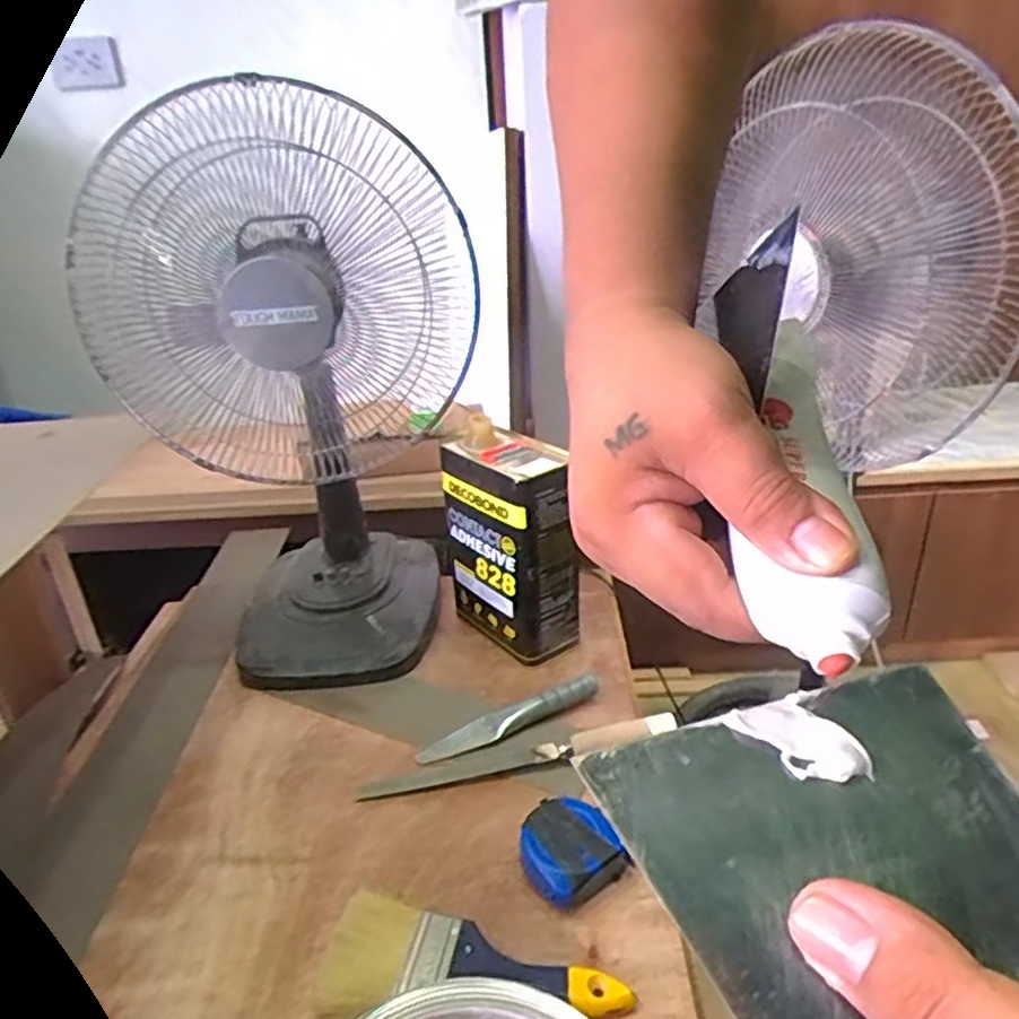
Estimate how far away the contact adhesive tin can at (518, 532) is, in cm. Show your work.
Opposite edges: (497, 428), (528, 666)
Actual size ≈ 28.5 cm
Apparent size = √((528 - 497)² + (666 - 428)²) = 240 px
Focal length ≈ 740 px
Distance = focal length × actual size / apparent size = 740 × 28.5 / 240 = 87.9 cm
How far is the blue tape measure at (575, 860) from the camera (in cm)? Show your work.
Opposite edges: (536, 806), (598, 893)
Actual size ≈ 8.8 cm
Apparent size = √((598 - 536)² + (893 - 806)²) = 107 px
Distance = focal length × actual size / apparent size = 740 × 8.8 / 107 = 60.9 cm
